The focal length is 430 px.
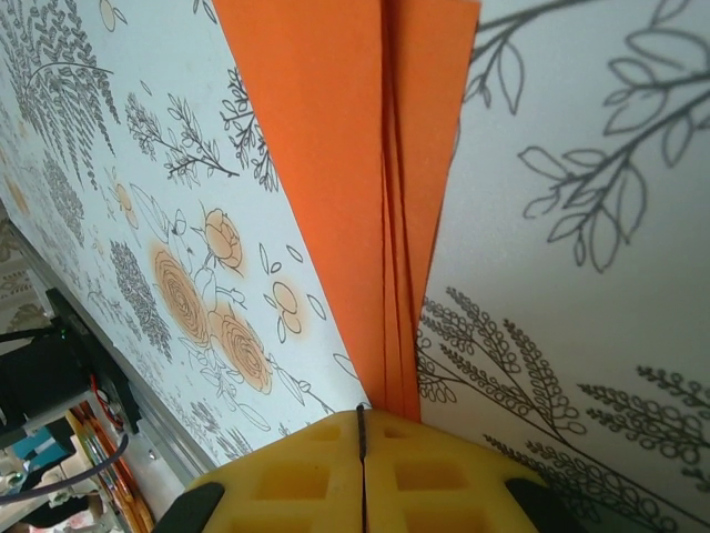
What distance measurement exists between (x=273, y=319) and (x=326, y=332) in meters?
0.022

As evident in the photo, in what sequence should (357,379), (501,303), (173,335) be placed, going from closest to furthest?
(501,303) < (357,379) < (173,335)

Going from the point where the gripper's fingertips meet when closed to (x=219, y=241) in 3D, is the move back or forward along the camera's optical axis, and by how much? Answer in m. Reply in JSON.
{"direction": "forward", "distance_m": 0.022}

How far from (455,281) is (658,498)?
0.119 feet

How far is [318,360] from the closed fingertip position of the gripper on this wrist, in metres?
0.019

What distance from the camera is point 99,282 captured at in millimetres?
262

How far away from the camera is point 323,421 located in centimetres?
8.3

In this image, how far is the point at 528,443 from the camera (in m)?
0.065

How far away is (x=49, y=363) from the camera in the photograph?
37.5 cm

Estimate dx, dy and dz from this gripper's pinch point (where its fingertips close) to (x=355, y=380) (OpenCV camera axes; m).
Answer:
(-0.002, -0.011, 0.000)

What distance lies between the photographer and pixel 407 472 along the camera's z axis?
70mm

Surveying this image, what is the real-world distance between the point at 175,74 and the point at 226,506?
89 millimetres

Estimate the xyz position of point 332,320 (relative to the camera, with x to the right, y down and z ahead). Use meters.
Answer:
(-0.005, 0.011, 0.090)

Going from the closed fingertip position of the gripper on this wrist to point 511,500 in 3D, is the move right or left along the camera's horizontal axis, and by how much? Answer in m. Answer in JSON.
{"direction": "right", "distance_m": 0.019}

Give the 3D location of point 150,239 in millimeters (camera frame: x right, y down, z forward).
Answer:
(-76, -10, 157)

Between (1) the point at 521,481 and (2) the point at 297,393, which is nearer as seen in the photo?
(1) the point at 521,481

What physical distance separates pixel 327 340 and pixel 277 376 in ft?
0.115

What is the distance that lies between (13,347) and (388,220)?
0.459 m

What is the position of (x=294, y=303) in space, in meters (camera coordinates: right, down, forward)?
(-0.015, 0.009, 0.099)

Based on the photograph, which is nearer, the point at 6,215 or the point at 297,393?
the point at 297,393

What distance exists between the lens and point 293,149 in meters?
0.077

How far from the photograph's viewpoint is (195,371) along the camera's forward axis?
0.183 m

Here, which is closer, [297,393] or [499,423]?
[499,423]

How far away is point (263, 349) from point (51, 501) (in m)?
1.398

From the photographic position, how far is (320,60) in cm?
6.4

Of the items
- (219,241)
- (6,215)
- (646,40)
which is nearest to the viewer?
(646,40)

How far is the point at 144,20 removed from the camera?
9.8 centimetres
